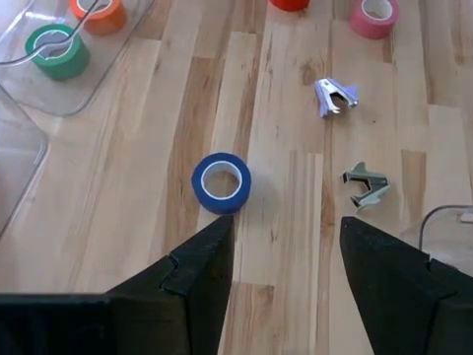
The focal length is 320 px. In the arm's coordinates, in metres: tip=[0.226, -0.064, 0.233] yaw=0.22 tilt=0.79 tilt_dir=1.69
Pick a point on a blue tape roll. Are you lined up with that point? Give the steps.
Blue tape roll: pixel (220, 184)
Going straight down, the gripper lands at: (247, 297)
Offset right in the image ≈ -0.032 m
Offset up in the image ≈ 0.117 m
Image right, in the arm's axes = (cos(yaw), sin(yaw)) = (cos(0.22), sin(0.22)) = (0.976, 0.218)
Image up, in the arm's axes = (-sin(yaw), cos(yaw)) = (-0.218, 0.976)
Move = offset right * image right + offset up * image up = -0.032 * (0.976, 0.218) + 0.117 * (-0.218, 0.976) = (-0.057, 0.107) m
Goal = tip + move = (0.226, -0.064) + (-0.057, 0.107) = (0.169, 0.043) m
Distance to move = sqrt((-0.057)^2 + 0.107^2) = 0.121 m
Lined up (within 0.02 m)? 0.121 >= 0.02, so no
